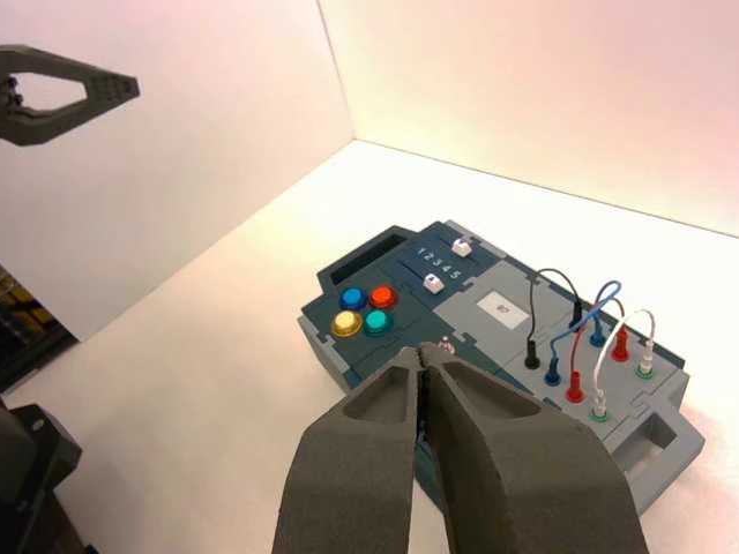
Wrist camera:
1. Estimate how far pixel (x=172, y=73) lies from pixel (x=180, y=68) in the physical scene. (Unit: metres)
Roughly 0.013 m in a straight line.
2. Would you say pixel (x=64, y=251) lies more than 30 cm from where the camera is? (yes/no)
yes
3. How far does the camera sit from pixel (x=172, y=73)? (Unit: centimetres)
About 68.5 cm from the camera.
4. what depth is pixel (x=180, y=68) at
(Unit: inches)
Maybe 27.1 in.
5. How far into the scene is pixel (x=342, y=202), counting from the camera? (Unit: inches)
It's about 32.5 in away.
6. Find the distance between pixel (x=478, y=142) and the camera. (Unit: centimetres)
It's roughly 74.7 cm from the lens.
